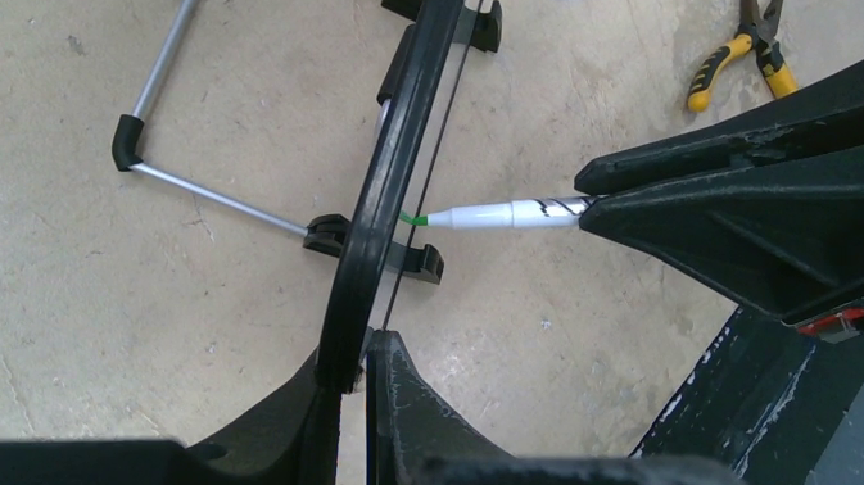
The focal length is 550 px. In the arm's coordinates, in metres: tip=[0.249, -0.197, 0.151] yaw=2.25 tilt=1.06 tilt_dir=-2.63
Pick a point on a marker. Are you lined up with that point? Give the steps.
Marker: pixel (542, 212)
Spot straight below the gripper: (295, 349)
Error right in the picture ~ 0.064 m
Error up in the picture ~ 0.044 m
Picture right, in the arm's axes = (cos(yaw), sin(yaw)) = (cos(2.25), sin(2.25)) = (-0.628, 0.778)
Picture up, in the arm's axes = (-sin(yaw), cos(yaw)) = (-0.778, -0.628)
Move = error right * picture right + error up * picture up = 0.064 * (-0.628, 0.778) + 0.044 * (-0.778, -0.628) = (-0.074, 0.022) m
New position = tip + move = (0.249, -0.197) + (-0.074, 0.022) = (0.175, -0.175) m
Distance to move = sqrt((-0.074)**2 + 0.022**2) = 0.077 m
Lined up (within 0.02 m)? 0.077 >= 0.02, so no
